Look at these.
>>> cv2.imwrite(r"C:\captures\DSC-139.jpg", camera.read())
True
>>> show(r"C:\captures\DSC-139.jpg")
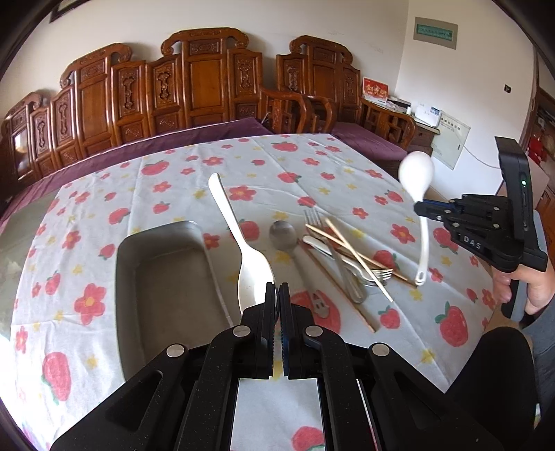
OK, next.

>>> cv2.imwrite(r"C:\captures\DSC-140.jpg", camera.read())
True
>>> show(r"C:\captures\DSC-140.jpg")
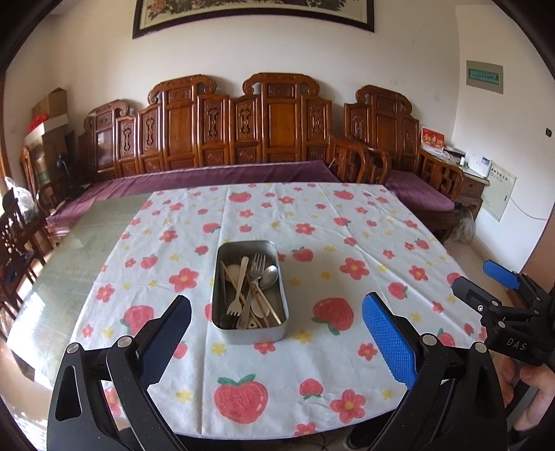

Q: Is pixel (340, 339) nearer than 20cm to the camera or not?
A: no
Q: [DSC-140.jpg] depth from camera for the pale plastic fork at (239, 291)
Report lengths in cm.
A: 38.8
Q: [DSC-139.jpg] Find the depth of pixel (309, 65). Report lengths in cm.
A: 109.9
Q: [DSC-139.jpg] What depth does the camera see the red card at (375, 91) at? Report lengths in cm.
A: 133.8
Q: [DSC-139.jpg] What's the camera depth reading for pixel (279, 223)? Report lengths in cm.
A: 34.1
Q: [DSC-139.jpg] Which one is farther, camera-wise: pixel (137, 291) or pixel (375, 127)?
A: pixel (375, 127)
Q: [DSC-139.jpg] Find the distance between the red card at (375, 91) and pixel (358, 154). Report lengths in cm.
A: 127.5
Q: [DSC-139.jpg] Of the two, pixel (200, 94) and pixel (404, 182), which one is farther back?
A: pixel (200, 94)
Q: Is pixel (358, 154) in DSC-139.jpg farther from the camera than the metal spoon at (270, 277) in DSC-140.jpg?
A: yes
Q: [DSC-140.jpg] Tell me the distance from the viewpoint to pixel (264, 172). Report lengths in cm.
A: 124.5
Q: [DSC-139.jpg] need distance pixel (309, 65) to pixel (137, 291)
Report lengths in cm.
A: 156.2
